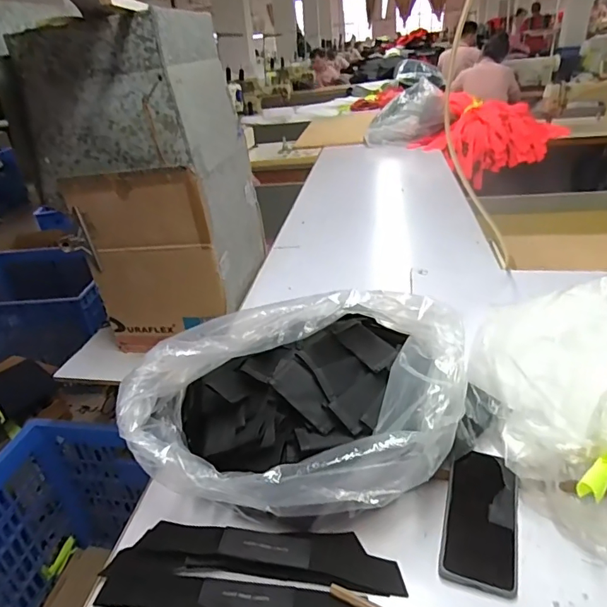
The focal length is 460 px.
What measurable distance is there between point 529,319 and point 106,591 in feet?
2.030

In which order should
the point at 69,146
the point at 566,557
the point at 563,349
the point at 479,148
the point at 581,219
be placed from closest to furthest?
the point at 566,557 → the point at 563,349 → the point at 69,146 → the point at 581,219 → the point at 479,148

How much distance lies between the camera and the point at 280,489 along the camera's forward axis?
53.6cm

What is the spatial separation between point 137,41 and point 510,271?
2.958ft

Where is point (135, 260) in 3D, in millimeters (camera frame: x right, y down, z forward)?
(-363, -93, 981)

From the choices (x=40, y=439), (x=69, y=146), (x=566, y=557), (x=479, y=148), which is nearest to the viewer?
(x=566, y=557)

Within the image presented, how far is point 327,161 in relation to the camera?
7.530ft

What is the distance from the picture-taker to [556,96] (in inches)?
90.67

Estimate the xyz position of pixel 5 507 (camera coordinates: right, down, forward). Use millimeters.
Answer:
(-721, 494, 1099)

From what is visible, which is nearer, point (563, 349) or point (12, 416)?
point (563, 349)

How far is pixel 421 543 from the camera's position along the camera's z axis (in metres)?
0.555

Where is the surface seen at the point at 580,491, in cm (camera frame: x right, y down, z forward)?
(28.7, 19.4, 49.7)

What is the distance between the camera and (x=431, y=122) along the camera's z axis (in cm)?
232.8

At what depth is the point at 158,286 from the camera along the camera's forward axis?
101.0cm

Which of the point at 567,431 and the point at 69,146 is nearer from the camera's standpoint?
the point at 567,431

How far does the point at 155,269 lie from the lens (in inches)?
38.91

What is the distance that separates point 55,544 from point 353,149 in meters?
2.107

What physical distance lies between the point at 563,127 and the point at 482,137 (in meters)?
0.500

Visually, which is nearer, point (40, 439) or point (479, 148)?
point (40, 439)

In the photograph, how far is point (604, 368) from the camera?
0.561 m

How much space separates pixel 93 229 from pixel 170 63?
368 mm

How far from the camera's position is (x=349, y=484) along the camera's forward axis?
53.3 centimetres

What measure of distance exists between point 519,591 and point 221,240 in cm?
77.0
